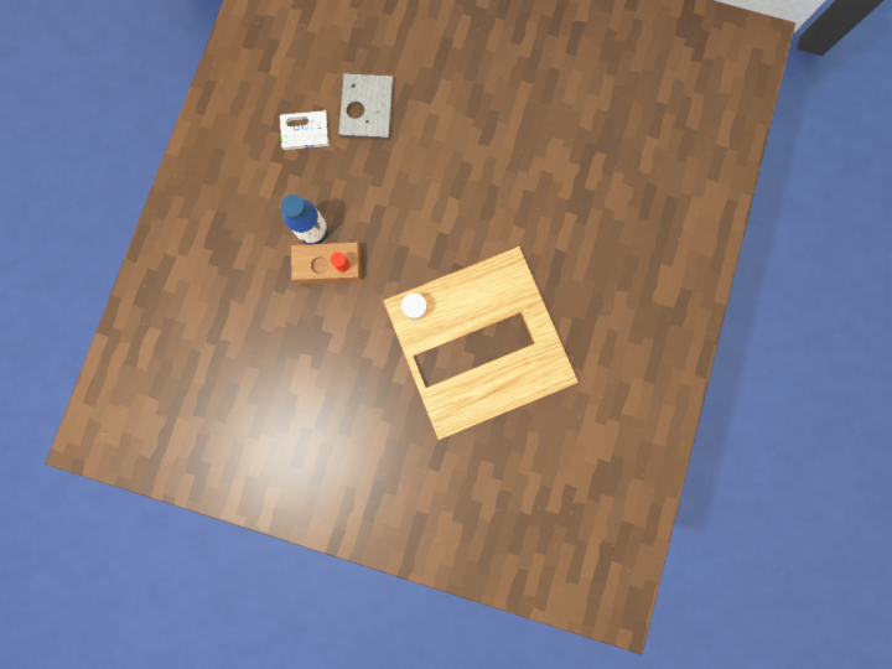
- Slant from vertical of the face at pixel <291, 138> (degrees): 90
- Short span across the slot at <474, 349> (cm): 5.1
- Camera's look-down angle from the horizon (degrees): 83
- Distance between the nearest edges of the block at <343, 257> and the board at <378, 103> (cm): 17.4
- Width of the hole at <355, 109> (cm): 2.9
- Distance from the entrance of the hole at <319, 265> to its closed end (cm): 0.9
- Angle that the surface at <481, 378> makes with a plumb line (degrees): 90
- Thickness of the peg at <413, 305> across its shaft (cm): 3.5
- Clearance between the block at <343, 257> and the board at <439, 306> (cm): 4.8
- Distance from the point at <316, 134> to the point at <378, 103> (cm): 10.8
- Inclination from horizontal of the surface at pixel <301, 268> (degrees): 0
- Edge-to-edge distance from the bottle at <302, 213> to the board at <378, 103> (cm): 13.1
